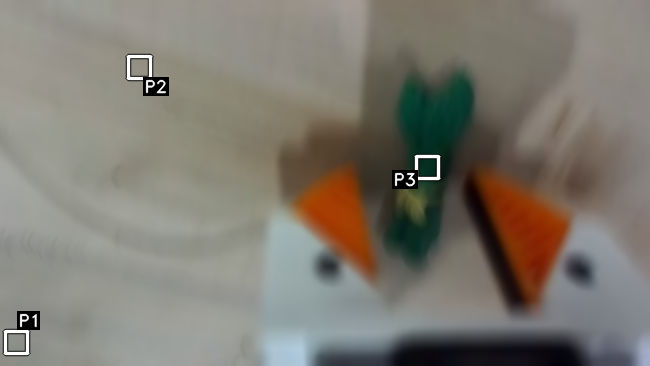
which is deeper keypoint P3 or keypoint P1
keypoint P1
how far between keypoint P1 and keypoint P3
11.6 inches
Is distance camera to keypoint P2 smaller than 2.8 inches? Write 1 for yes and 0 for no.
0
